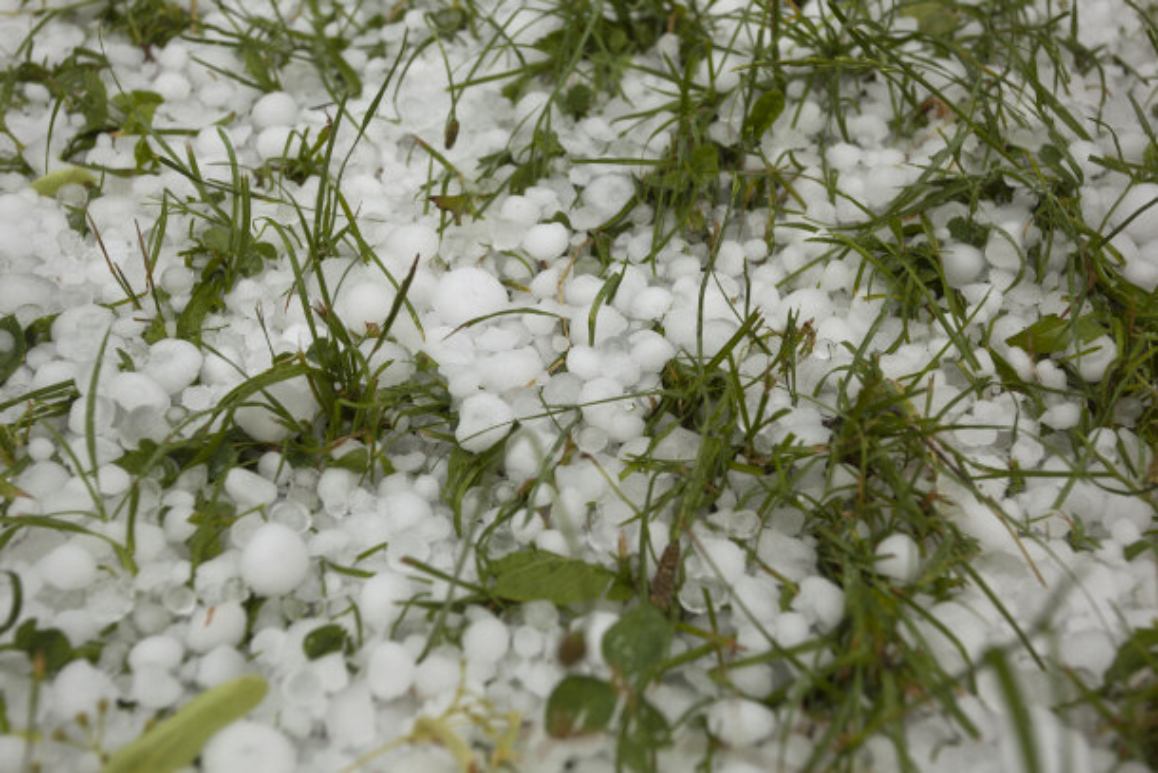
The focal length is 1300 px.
distance camera to the white ice ball at 274,561 - 20.8 cm
depth order the spot at pixel 1145,198 vs the spot at pixel 828,513 - farther - The spot at pixel 1145,198
Distance (the white ice ball at 274,561, the broad green leaf at 549,578) - 4.4 cm
the round hailstone at 274,420 depth (from camera) - 22.9 cm
